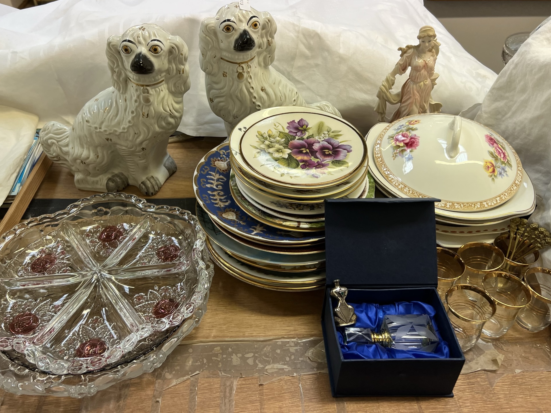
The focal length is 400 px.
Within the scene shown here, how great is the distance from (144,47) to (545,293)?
2.64 ft

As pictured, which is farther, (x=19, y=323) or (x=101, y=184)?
(x=101, y=184)

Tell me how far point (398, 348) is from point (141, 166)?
62 centimetres

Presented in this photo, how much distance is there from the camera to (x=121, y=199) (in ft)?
2.59

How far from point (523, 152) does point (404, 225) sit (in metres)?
0.40

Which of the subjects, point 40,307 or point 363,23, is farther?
point 363,23

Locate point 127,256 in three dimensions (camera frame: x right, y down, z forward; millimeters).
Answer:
(-282, 96, 747)

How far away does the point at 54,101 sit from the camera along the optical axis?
1036 millimetres

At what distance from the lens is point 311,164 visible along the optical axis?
67 cm

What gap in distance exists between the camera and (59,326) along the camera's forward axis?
2.06 feet

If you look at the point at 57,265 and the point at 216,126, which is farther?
the point at 216,126

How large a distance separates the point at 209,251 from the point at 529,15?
5.90ft

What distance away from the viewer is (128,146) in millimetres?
787

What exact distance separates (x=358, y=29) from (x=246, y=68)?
1.62 feet

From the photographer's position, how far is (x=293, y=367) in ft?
2.06

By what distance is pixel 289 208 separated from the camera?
646mm

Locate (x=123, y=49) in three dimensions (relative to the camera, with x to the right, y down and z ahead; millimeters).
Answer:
(-257, -265, 663)

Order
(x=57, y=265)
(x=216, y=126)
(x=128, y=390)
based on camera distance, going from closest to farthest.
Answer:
(x=128, y=390), (x=57, y=265), (x=216, y=126)

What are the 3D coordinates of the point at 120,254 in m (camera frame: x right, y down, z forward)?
(-0.29, 0.09, 0.75)

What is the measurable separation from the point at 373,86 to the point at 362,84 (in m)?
0.03

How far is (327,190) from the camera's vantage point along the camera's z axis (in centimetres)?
64

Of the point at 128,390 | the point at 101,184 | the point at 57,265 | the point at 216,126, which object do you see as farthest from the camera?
the point at 216,126

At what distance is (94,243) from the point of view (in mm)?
765
